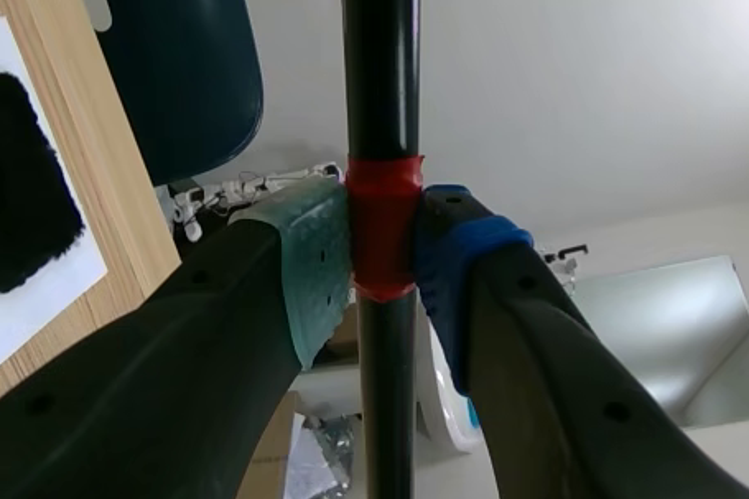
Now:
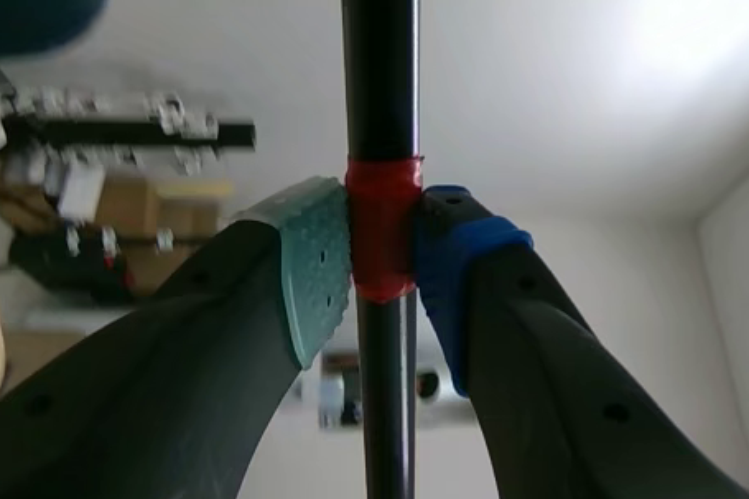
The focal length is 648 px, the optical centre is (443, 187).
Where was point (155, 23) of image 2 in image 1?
[302, 103]
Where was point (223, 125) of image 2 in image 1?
hidden
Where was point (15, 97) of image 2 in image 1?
[202, 195]
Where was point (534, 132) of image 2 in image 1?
[683, 117]
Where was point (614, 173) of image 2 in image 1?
out of view
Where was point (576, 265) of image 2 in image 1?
out of view
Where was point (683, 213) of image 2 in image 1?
out of view
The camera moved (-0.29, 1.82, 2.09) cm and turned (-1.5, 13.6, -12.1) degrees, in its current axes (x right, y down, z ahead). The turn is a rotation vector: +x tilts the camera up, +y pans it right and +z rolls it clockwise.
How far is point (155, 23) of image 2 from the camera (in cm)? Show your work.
In image 1: (302, 103)
Lens distortion: small
Corrected for the turn = (302, 103) rotated by (1.5, -13.6, 12.1) degrees = (154, 31)
Shift in y = 31 - 23 = 8 px, too small to triangulate
Estimated depth ~ 164.1 cm
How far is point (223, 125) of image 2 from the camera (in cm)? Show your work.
In image 1: hidden, so can't triangulate
Estimated depth ~ 184.4 cm
